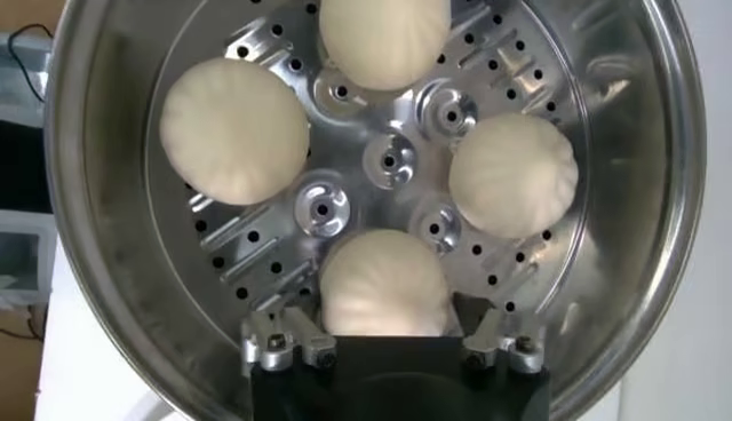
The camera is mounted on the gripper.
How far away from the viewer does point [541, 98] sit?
23.9 centimetres

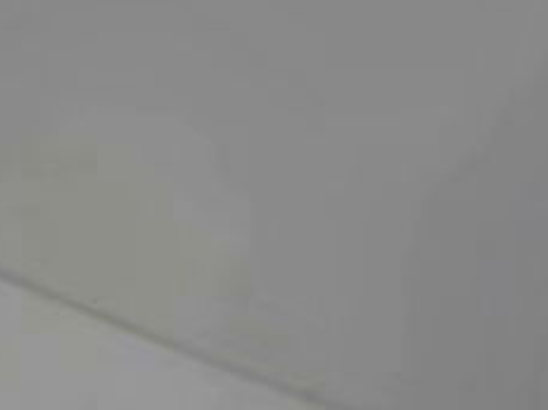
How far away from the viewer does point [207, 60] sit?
53.2 centimetres

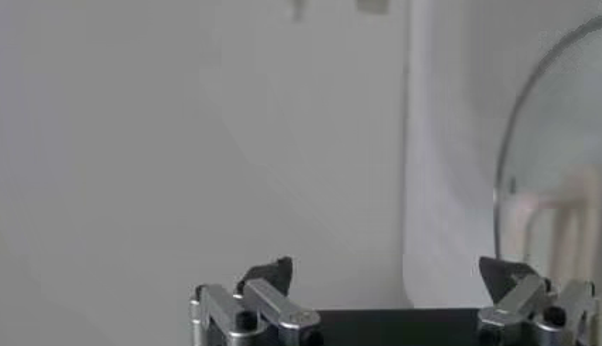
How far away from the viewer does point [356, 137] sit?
67.8 centimetres

